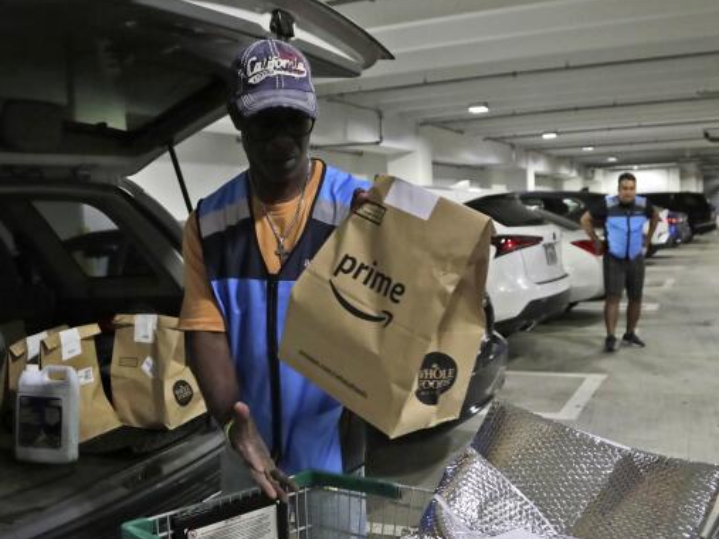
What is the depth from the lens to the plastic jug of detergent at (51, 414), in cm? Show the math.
Opposite edges: (49, 365), (49, 464)
Real size parallel to the image plane ≈ 36.4 cm
Size in pixels = 464 - 365 = 99 px
Focal length ≈ 790 px
Distance from the camera = focal length × real size / size in pixels = 790 × 36.4 / 99 = 290.5 cm
